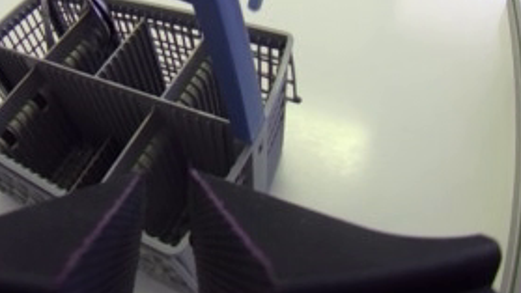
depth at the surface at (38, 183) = 8.1 inches
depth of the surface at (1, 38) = 10.8 inches
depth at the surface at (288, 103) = 14.8 inches
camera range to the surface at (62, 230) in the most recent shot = 2.3 inches
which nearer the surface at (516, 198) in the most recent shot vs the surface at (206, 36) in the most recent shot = the surface at (206, 36) in the most recent shot
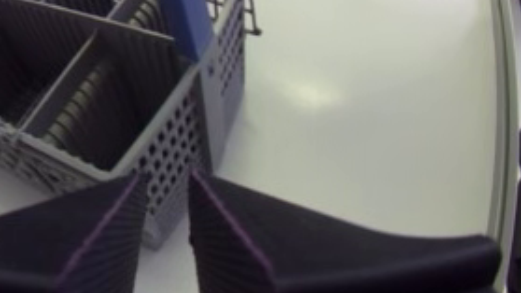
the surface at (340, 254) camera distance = 2.0 inches
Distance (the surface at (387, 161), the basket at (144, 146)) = 7.2 inches
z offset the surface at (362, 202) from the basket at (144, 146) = 4.0 inches
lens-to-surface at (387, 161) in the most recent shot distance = 11.6 inches
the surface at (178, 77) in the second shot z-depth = 8.0 inches
